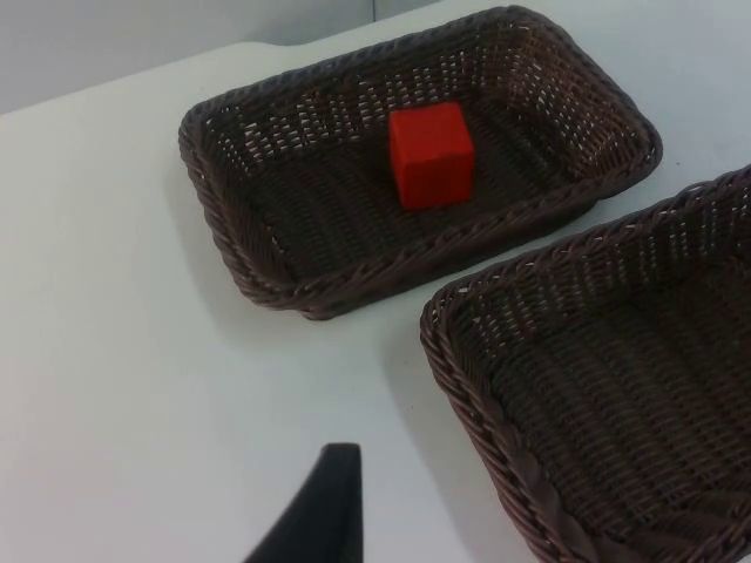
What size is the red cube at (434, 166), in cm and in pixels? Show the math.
Real span ~ 6.8 cm
Edges: (424, 107), (441, 205)
Apparent span = sqrt((441 - 424)**2 + (205 - 107)**2) = 99 px
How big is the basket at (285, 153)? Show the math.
Real span ~ 29.5 cm
Edges: (211, 229), (613, 82)
Apparent span = sqrt((613 - 211)**2 + (229 - 82)**2) = 428 px
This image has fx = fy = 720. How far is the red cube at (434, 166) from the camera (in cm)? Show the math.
Distance from the camera = focal length * real span / apparent span = 720 * 6.8 / 99 = 49.5 cm
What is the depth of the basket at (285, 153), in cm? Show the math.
Distance from the camera = focal length * real span / apparent span = 720 * 29.5 / 428 = 49.6 cm
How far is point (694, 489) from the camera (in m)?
0.097
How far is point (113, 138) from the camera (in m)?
0.593
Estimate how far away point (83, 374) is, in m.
0.472
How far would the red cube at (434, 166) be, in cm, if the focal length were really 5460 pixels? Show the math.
Distance from the camera = focal length * real span / apparent span = 5460 * 6.8 / 99 = 375.0 cm
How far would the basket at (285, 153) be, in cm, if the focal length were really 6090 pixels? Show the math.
Distance from the camera = focal length * real span / apparent span = 6090 * 29.5 / 428 = 419.8 cm
